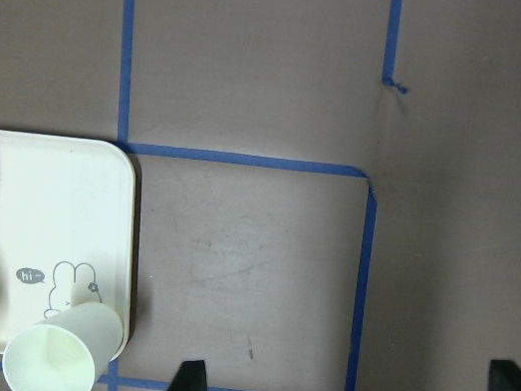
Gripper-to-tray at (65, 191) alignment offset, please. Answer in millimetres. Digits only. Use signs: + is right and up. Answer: -256, +37
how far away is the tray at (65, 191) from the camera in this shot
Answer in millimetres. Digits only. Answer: 444
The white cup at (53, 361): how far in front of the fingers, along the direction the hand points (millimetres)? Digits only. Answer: 259
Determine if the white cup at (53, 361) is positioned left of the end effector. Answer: yes
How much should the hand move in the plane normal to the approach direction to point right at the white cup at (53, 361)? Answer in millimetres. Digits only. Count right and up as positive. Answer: -262, -121
